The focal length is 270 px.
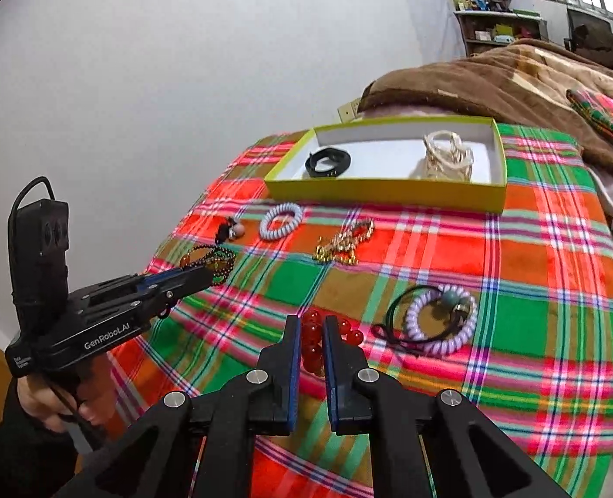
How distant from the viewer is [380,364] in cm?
16.2

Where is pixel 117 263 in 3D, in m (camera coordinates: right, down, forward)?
(-0.728, 0.050, 0.848)

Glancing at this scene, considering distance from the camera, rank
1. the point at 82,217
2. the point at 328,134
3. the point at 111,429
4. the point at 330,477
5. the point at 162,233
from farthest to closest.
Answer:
1. the point at 162,233
2. the point at 82,217
3. the point at 328,134
4. the point at 111,429
5. the point at 330,477

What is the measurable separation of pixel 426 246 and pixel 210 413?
202 millimetres

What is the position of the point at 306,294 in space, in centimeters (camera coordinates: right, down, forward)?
(0.0, 3.9, 22.7)

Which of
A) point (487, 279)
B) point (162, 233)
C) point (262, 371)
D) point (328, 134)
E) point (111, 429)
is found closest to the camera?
point (262, 371)

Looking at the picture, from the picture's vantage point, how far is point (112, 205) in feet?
2.500

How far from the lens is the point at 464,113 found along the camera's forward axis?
1.178 ft

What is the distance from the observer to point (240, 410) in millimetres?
60

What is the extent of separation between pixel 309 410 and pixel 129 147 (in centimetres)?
94.9

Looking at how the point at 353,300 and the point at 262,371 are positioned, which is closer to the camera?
the point at 262,371

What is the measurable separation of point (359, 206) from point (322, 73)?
103.9 cm

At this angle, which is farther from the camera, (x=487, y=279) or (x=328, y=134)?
(x=328, y=134)

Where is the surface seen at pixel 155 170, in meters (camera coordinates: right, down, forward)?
(-0.535, -0.281, 0.817)

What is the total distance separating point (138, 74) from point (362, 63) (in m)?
1.013

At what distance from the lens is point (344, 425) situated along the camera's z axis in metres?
0.061

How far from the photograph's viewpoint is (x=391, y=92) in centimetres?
45.9

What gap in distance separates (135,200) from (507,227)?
1.018 m

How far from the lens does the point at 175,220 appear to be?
939 millimetres

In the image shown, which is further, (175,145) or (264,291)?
(175,145)

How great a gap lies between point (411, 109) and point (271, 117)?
2.317ft

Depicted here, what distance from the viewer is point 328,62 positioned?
3.262 feet

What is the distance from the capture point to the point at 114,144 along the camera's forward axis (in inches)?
27.02
